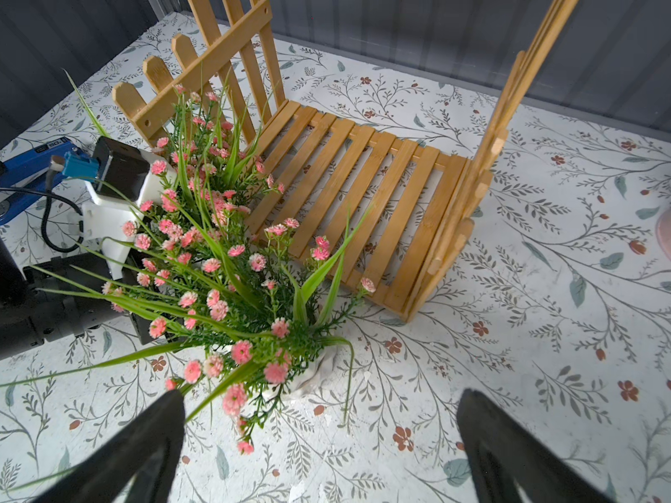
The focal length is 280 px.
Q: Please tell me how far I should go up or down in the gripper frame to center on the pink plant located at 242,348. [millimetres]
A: Move the gripper 21 millimetres down.
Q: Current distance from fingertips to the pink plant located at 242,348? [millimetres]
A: Close to 69 millimetres.
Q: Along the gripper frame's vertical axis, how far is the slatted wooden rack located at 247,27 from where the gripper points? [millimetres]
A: You'd move 155 millimetres up.
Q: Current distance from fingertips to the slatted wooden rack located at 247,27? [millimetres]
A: Close to 378 millimetres.
